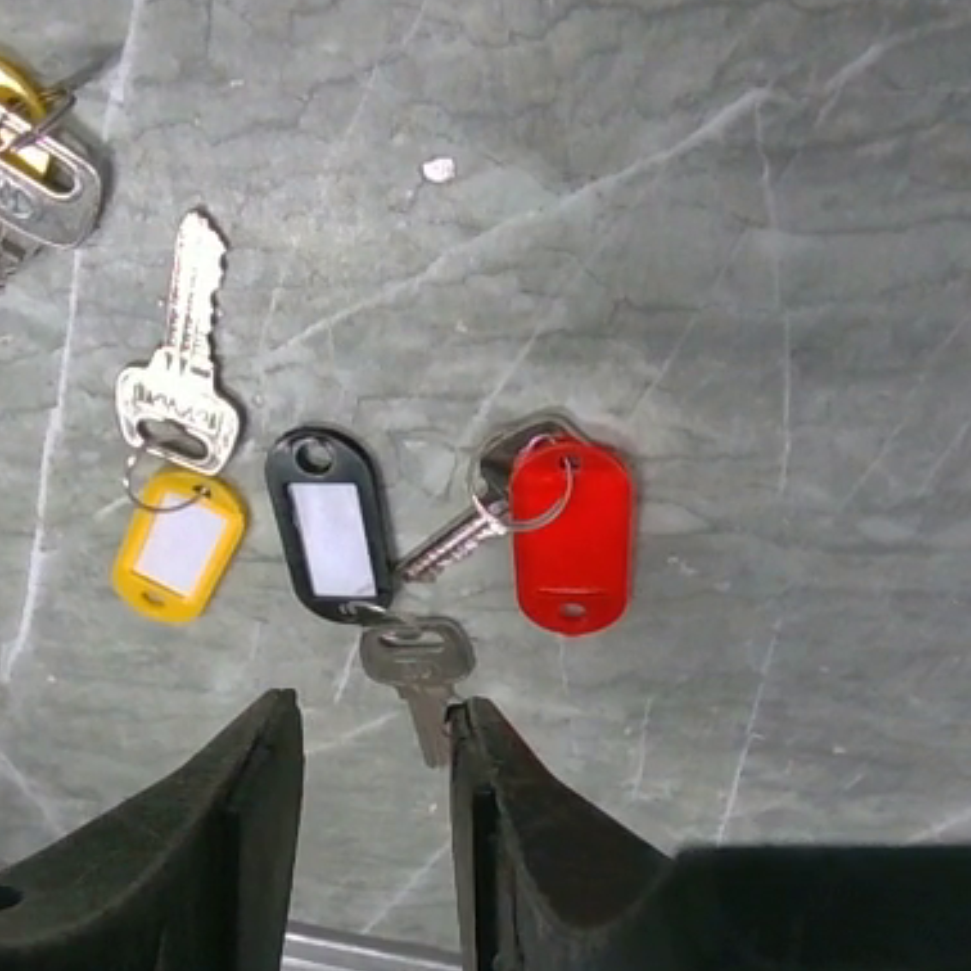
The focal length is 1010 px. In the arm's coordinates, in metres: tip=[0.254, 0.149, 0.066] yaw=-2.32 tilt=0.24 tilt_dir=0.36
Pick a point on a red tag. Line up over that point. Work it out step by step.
Red tag: at (568, 558)
Going straight down, the gripper lands at: (465, 468)
Gap right in the image ≈ 0.022 m
Gap up in the image ≈ -0.016 m
Image right, in the arm's axes = (cos(yaw), sin(yaw)) = (cos(-2.32), sin(-2.32)) = (-0.681, -0.732)
Image up, in the arm's axes = (-sin(yaw), cos(yaw)) = (0.732, -0.681)
Move = gap right × image right + gap up × image up = 0.022 × (-0.681, -0.732) + (-0.016) × (0.732, -0.681) = (-0.027, -0.005) m
Goal = tip + move = (0.254, 0.149) + (-0.027, -0.005) = (0.227, 0.144) m
Distance to move = √((-0.027)² + (-0.005)²) = 0.027 m
Already lined up (within 0.02 m)? 0.027 ≥ 0.02, so no
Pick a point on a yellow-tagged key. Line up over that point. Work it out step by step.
Yellow-tagged key: at (175, 556)
Going straight down, the gripper lands at: (465, 468)
Gap right in the image ≈ -0.062 m
Gap up in the image ≈ -0.032 m
Image right, in the arm's axes = (cos(yaw), sin(yaw)) = (cos(-2.32), sin(-2.32)) = (-0.681, -0.732)
Image up, in the arm's axes = (-sin(yaw), cos(yaw)) = (0.732, -0.681)
Move = gap right × image right + gap up × image up = -0.062 × (-0.681, -0.732) + (-0.032) × (0.732, -0.681) = (0.019, 0.067) m
Goal = tip + move = (0.254, 0.149) + (0.019, 0.067) = (0.273, 0.216) m
Distance to move = √(0.019² + 0.067²) = 0.070 m
Already lined up (within 0.02 m)? 0.070 ≥ 0.02, so no
